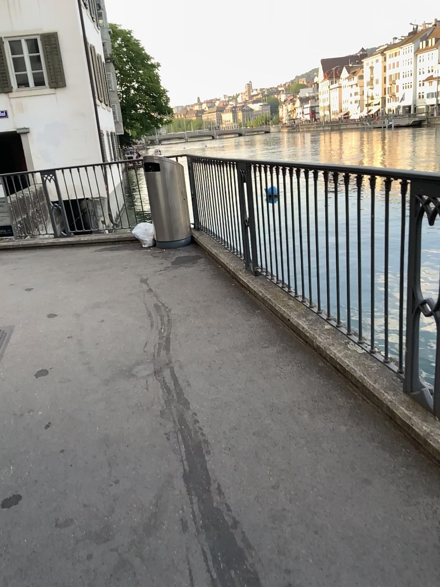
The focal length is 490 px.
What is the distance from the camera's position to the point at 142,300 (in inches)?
171

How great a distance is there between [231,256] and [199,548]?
339 cm

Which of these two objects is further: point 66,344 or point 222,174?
point 222,174

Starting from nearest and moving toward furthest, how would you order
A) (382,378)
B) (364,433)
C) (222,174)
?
(364,433), (382,378), (222,174)

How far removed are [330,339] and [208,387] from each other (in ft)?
2.68

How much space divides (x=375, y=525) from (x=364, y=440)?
49cm

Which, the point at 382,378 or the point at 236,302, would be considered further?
the point at 236,302

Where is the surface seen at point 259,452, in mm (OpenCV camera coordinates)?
(172, 721, 2199)

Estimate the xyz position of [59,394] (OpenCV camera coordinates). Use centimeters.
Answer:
(-95, 60, 287)

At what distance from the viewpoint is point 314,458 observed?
2113mm

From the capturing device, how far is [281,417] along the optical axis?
2.44 meters

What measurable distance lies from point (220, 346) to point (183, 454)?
3.70 feet

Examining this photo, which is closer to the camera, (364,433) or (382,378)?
(364,433)

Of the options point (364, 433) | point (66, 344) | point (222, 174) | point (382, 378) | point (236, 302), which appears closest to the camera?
point (364, 433)

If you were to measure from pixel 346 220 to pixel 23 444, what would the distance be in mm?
1955

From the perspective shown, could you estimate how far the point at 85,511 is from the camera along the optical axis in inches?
77.0

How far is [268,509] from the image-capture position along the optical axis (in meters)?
1.87

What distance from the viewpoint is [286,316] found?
3.52 metres

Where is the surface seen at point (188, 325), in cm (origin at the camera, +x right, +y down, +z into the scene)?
(-25, 25, 368)

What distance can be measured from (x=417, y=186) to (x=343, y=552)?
1379 millimetres

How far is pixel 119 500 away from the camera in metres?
2.00

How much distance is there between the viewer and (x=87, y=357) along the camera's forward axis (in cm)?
332

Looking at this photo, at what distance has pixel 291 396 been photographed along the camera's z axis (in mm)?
2609
